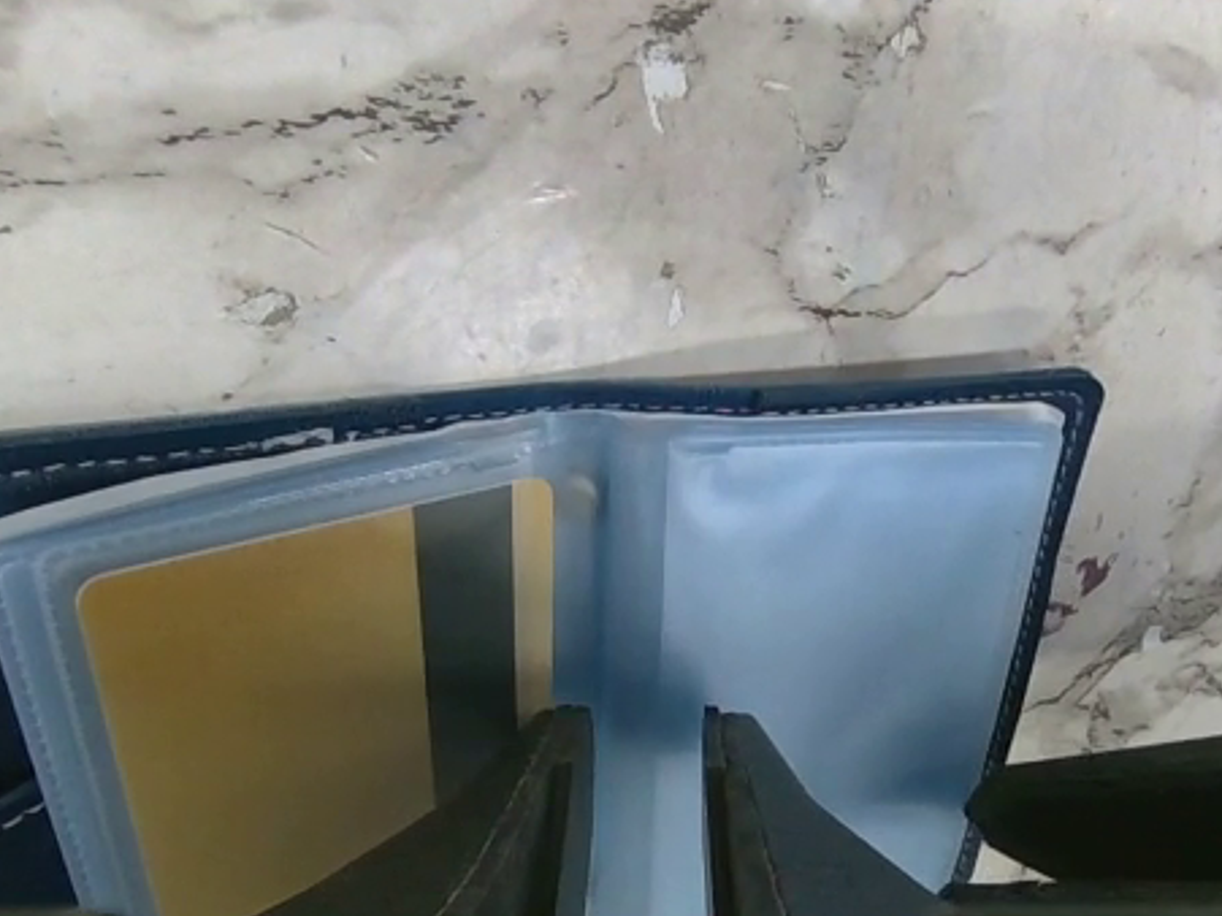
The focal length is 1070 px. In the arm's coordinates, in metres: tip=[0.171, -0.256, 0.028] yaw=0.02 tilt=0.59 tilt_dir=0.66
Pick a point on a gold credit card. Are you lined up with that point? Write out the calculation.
Gold credit card: at (310, 684)
Where the gripper would land: (635, 722)
Gap right in the picture ~ -0.042 m
Gap up in the picture ~ 0.021 m
Picture right, in the arm's axes = (cos(yaw), sin(yaw)) = (cos(0.02), sin(0.02)) = (1.000, 0.020)
Picture up, in the arm's axes = (-sin(yaw), cos(yaw)) = (-0.020, 1.000)
Move = gap right * picture right + gap up * picture up = -0.042 * (1.000, 0.020) + 0.021 * (-0.020, 1.000) = (-0.042, 0.020) m
Target = tip + move = (0.171, -0.256) + (-0.042, 0.020) = (0.129, -0.236) m
Distance to move = sqrt((-0.042)**2 + 0.020**2) = 0.047 m
Lined up (within 0.02 m)? 0.047 >= 0.02, so no
